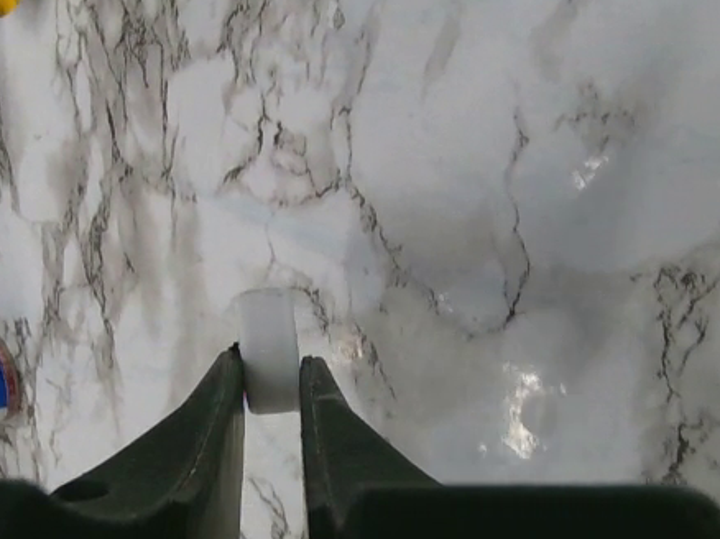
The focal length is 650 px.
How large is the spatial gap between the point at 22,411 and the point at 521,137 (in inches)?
10.34

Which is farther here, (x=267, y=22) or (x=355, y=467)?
(x=267, y=22)

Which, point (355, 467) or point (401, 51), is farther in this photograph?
point (401, 51)

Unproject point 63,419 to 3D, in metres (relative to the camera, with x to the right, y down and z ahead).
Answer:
(-0.135, 0.068, 0.280)

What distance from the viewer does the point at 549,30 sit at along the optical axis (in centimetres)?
15.3

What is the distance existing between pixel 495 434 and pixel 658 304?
0.06 metres

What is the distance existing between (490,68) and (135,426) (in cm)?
19.2

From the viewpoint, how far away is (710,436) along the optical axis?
15.4cm

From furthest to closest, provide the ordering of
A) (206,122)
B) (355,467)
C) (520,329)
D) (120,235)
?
(120,235) > (206,122) > (520,329) > (355,467)

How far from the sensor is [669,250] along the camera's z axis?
0.494ft

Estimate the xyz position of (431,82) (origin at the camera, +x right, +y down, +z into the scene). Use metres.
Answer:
(0.018, -0.048, 0.169)

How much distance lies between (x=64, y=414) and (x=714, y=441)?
250mm

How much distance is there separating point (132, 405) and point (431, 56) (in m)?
0.18

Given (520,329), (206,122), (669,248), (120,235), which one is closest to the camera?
(669,248)

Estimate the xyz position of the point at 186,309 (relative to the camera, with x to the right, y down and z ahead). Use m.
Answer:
(-0.063, 0.015, 0.228)

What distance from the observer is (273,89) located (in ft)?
0.63

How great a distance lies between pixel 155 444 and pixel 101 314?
0.583ft

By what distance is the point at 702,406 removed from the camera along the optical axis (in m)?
0.15

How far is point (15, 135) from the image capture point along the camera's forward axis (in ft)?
0.84

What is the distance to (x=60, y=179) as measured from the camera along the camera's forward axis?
24.7cm

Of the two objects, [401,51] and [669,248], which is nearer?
[669,248]

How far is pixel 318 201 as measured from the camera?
0.630 ft

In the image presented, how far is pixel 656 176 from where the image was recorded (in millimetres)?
149
